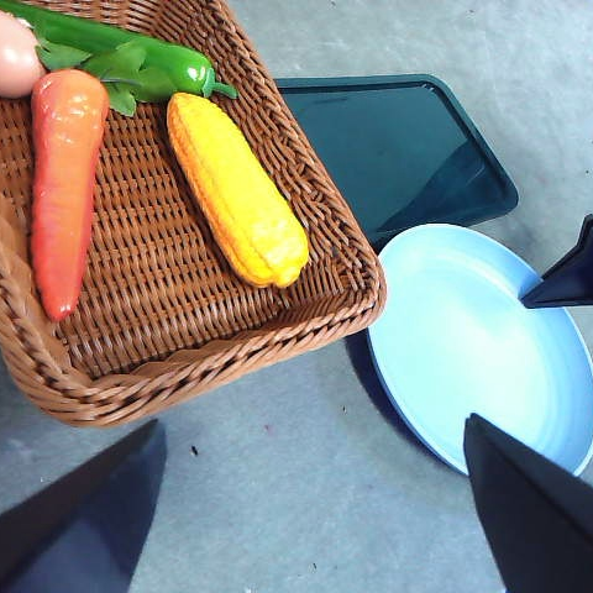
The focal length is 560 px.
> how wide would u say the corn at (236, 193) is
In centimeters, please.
Looks like 4.3 cm.
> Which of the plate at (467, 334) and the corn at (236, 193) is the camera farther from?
That's the plate.
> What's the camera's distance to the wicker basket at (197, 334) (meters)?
Maybe 0.310 m.
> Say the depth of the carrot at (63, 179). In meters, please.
About 0.284 m from the camera.
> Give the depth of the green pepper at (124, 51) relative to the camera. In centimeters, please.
About 33.5 cm from the camera.
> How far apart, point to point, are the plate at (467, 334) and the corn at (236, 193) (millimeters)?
About 211 mm apart.
